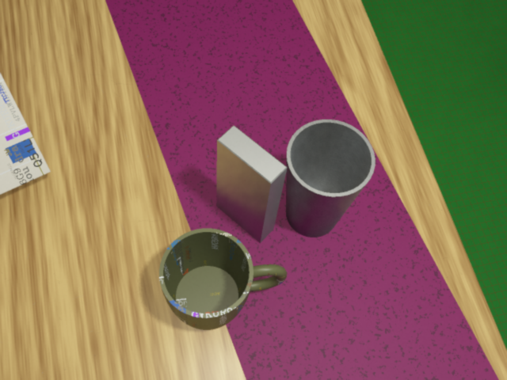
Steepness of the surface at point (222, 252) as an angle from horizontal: 84°
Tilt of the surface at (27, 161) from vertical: 52°
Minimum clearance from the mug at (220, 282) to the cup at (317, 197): 5.2cm
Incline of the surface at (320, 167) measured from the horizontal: 84°
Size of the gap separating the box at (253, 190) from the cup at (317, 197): 0.6cm
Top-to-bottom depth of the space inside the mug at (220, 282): 6.7cm
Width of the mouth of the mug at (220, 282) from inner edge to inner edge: 7.2cm
